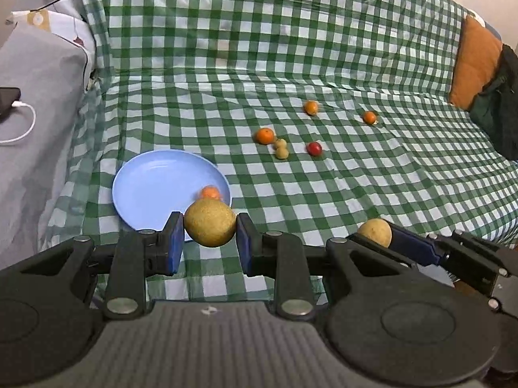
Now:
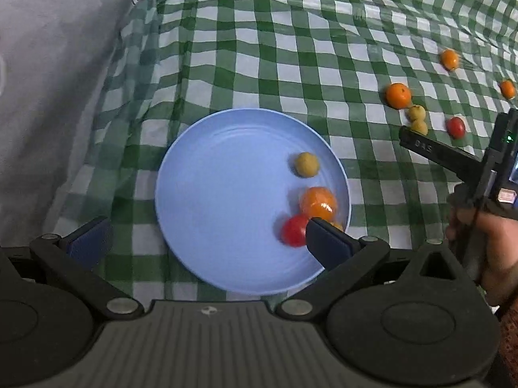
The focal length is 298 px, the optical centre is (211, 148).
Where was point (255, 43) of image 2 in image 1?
[166, 115]
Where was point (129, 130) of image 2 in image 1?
[93, 164]
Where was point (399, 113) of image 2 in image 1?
[267, 146]
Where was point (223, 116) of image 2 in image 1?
[150, 155]
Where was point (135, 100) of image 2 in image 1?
[94, 150]
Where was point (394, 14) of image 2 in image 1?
[267, 85]
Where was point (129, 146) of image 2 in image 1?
[94, 173]
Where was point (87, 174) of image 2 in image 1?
[70, 186]
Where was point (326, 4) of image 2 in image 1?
[215, 86]
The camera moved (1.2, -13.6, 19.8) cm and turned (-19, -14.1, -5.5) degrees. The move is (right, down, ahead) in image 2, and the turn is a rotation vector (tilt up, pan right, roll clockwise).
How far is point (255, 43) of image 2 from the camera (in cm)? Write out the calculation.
Same point in image 1: (166, 115)
Lens distortion: too large to triangulate
Depth ≈ 41.0 cm
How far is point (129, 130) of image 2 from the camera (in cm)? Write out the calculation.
Same point in image 1: (93, 164)
Lens distortion: too large to triangulate
Depth ≈ 31.7 cm
